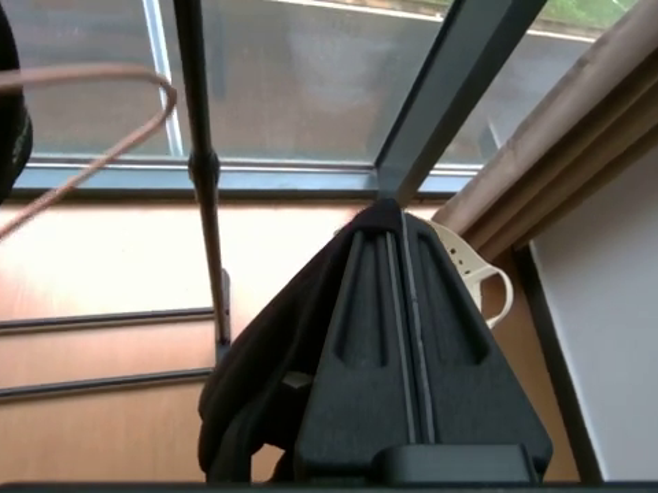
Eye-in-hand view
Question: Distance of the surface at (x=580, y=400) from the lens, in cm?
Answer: Approximately 123.8 cm.

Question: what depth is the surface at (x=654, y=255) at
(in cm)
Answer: It's roughly 101.5 cm from the lens.

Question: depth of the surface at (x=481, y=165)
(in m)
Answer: Its depth is about 1.519 m.

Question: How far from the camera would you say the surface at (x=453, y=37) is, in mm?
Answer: Approximately 979 mm.

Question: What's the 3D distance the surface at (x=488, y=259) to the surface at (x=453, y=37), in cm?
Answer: About 73.6 cm.

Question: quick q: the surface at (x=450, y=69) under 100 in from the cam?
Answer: yep

